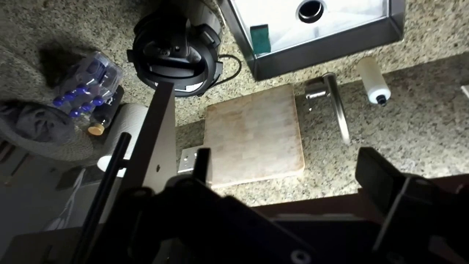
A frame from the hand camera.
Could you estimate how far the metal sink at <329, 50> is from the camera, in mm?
Roughly 1028 mm
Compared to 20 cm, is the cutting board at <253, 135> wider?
Yes
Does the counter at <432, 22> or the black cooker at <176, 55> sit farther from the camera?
The counter
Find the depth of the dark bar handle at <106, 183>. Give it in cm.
Roughly 26.4 cm
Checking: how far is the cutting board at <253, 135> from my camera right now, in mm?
Roughly 998 mm
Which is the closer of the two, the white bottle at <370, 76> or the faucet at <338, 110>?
The faucet
